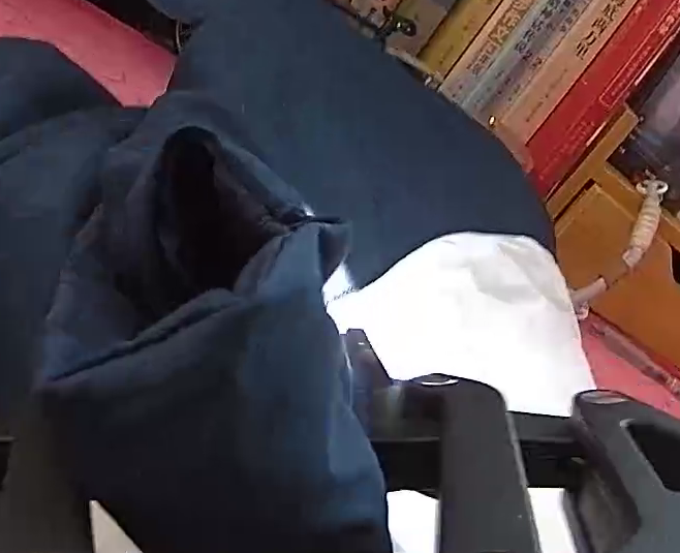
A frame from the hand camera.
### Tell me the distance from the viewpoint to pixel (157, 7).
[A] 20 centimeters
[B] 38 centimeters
[B] 38 centimeters

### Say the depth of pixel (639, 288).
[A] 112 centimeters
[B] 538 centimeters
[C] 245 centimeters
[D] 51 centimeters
[D] 51 centimeters

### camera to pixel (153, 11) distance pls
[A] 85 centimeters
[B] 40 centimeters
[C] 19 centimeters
[B] 40 centimeters

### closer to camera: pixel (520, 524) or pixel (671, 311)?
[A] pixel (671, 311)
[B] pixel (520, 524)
[B] pixel (520, 524)

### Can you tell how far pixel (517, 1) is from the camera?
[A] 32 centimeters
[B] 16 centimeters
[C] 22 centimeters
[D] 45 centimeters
[D] 45 centimeters

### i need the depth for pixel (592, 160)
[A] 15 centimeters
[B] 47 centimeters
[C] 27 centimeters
[B] 47 centimeters

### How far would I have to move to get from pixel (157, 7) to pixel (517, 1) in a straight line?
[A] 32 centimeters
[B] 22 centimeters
[B] 22 centimeters

